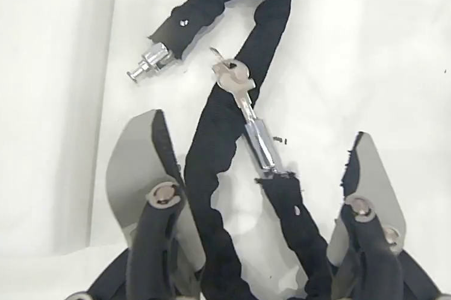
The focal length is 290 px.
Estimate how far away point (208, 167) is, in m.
0.20
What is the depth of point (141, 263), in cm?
7.2
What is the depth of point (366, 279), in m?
0.07
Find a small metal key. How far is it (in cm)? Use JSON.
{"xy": [232, 74], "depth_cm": 21.0}
